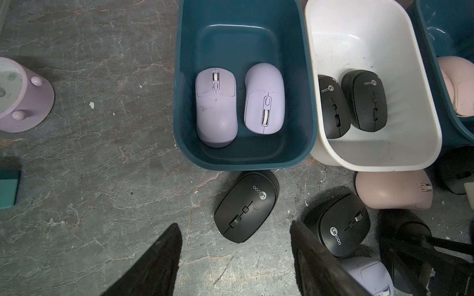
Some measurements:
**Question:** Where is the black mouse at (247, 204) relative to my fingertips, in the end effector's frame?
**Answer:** 1.4 cm to the right, then 6.9 cm down, then 8.8 cm forward

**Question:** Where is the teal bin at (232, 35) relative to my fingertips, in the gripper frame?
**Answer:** 0.6 cm to the left, then 11.2 cm up, then 26.5 cm forward

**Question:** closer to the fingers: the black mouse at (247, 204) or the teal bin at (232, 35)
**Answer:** The black mouse

